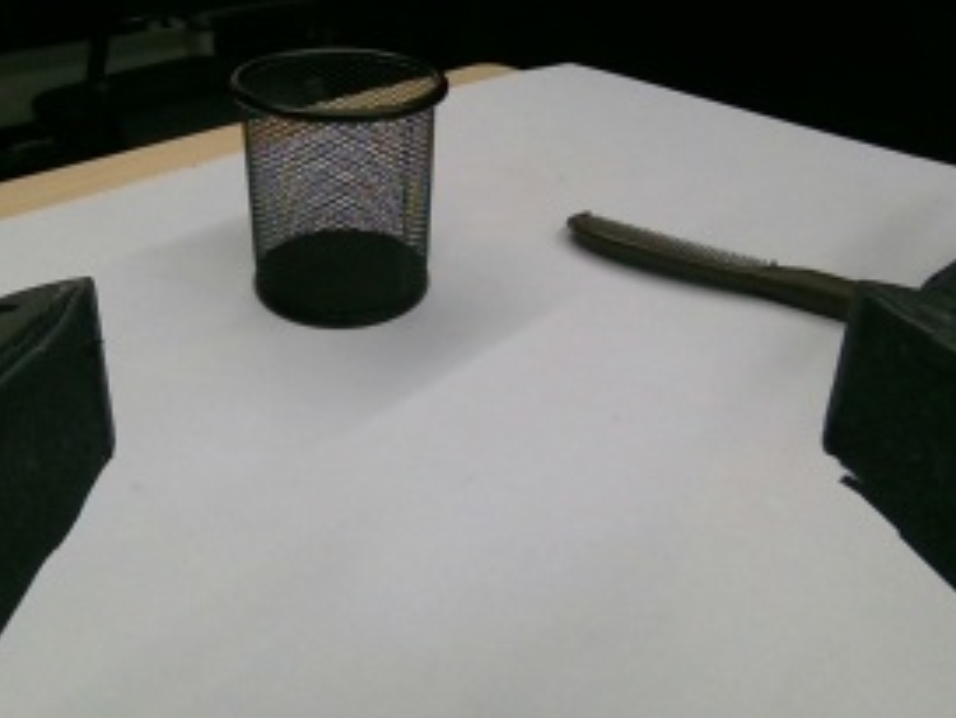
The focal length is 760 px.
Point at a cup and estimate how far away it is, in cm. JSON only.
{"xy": [341, 281], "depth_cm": 32.4}
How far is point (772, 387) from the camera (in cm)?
31.2
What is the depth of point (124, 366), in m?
0.308
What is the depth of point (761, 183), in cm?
48.9
